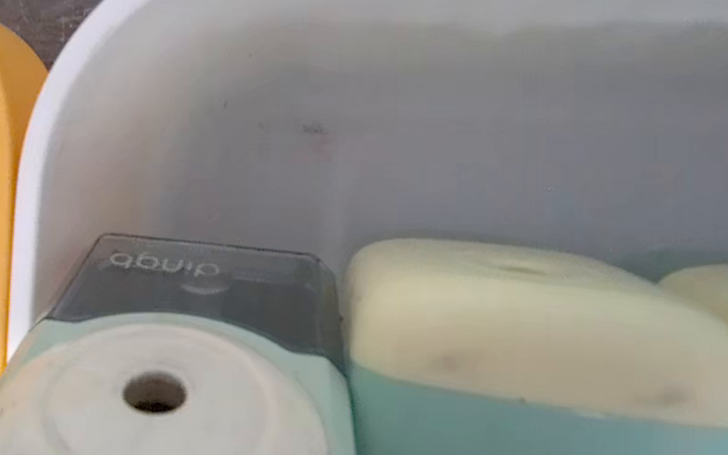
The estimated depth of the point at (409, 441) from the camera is 101 mm.
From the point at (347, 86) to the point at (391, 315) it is 93 mm.
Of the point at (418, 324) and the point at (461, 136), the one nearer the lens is the point at (418, 324).
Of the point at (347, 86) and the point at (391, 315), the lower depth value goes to the point at (391, 315).
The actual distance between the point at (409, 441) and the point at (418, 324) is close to 17 mm.
